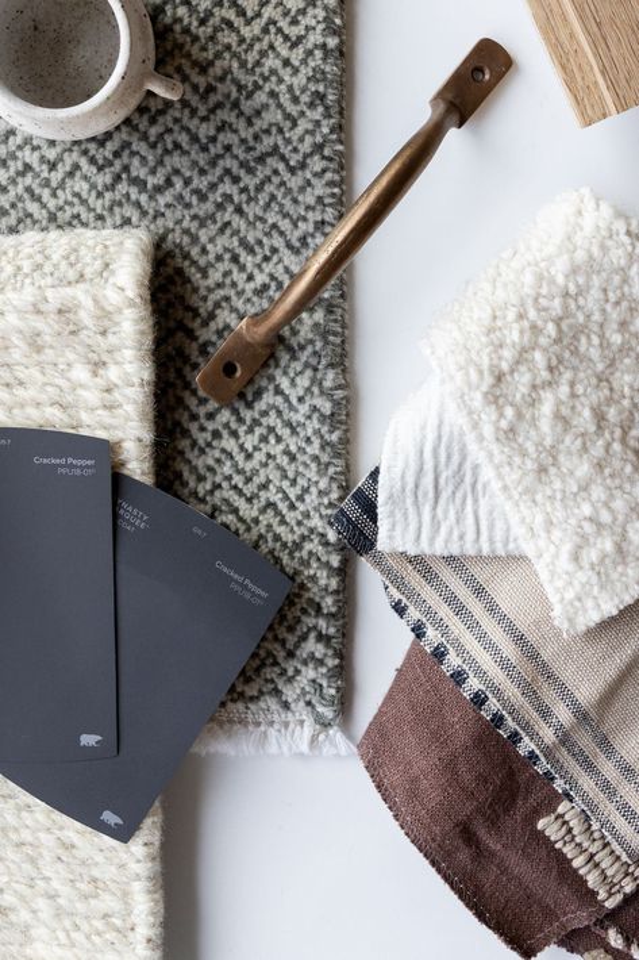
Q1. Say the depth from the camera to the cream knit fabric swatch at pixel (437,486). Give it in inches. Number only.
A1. 26.6

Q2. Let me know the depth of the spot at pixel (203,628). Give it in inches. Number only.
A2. 29.2

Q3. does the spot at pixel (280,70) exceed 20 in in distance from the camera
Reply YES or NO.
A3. YES

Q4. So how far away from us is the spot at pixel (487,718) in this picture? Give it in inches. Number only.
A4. 27.8

